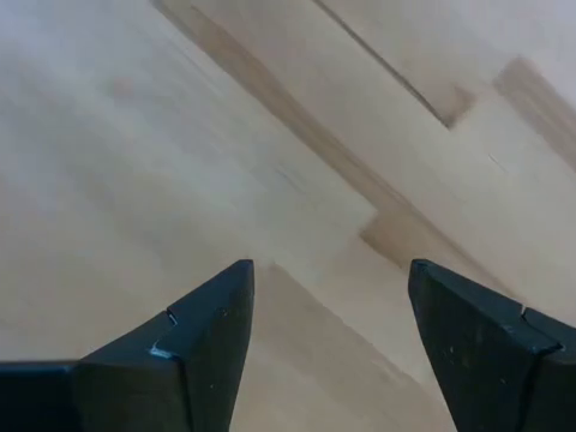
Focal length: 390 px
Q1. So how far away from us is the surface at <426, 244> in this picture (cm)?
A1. Approximately 16 cm

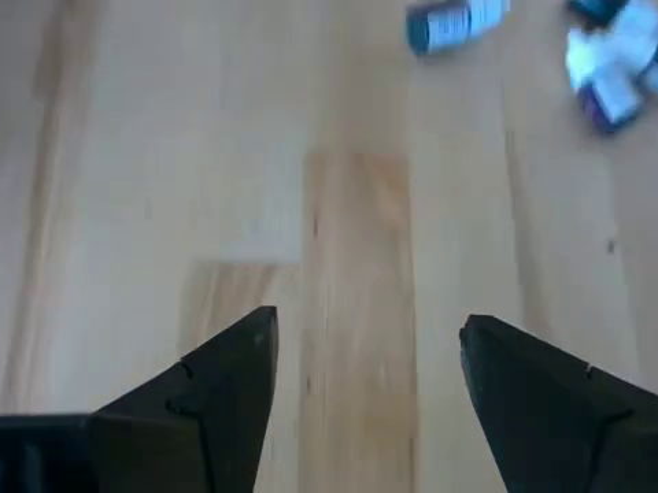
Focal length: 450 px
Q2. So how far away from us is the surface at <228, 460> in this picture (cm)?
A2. Approximately 7 cm

